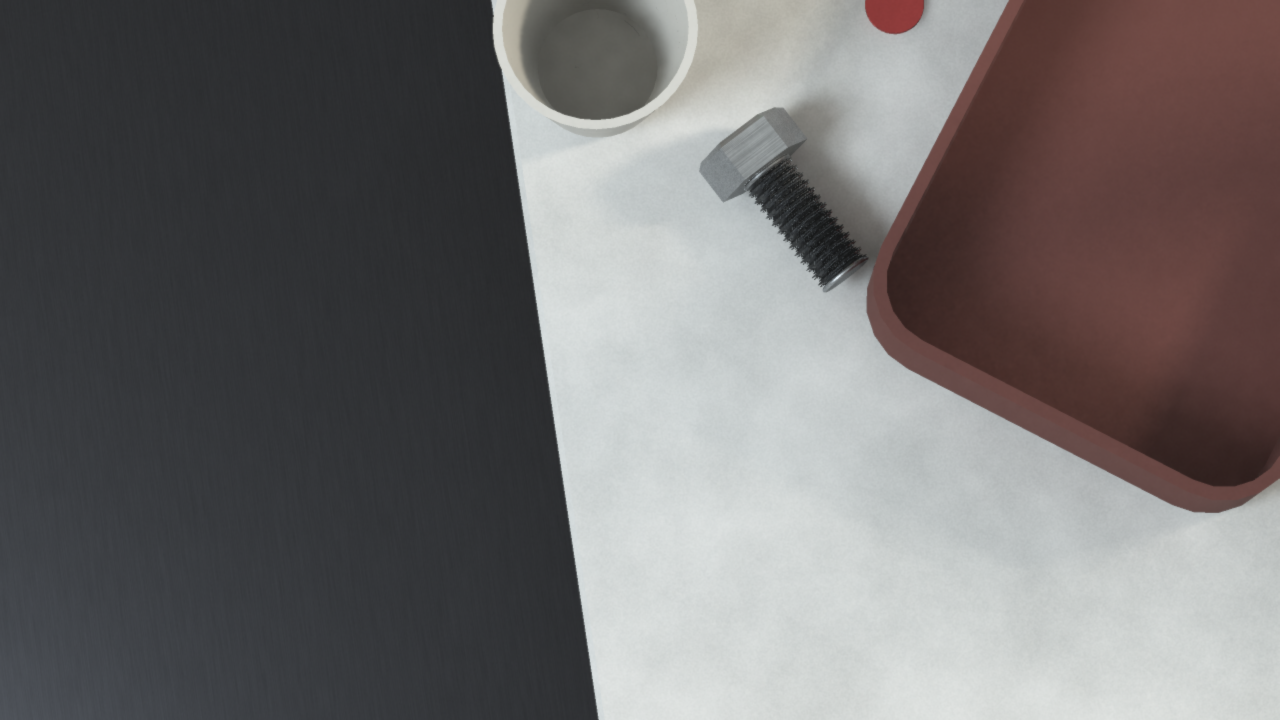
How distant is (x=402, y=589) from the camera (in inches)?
97.40

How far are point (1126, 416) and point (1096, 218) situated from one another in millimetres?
68

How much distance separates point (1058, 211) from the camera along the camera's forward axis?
1.659 m

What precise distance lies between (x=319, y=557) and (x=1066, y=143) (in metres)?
0.888

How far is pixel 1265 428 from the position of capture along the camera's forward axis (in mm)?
1650

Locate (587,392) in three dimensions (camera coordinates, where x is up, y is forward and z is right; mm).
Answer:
(-11, 1656, -18)

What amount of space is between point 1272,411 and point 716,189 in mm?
203

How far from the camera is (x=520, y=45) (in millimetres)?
1628

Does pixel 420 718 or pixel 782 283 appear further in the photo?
pixel 420 718

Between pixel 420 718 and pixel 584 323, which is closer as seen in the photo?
pixel 584 323

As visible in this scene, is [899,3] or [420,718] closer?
[899,3]

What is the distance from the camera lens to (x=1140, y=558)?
1650mm

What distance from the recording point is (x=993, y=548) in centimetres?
165.0

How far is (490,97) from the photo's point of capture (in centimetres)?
250.4

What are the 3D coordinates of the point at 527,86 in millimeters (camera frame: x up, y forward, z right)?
(90, 1611, -37)

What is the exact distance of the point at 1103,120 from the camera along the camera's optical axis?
65.45 inches

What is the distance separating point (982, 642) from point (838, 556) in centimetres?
5.6

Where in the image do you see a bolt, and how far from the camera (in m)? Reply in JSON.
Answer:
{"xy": [782, 193], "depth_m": 1.643}
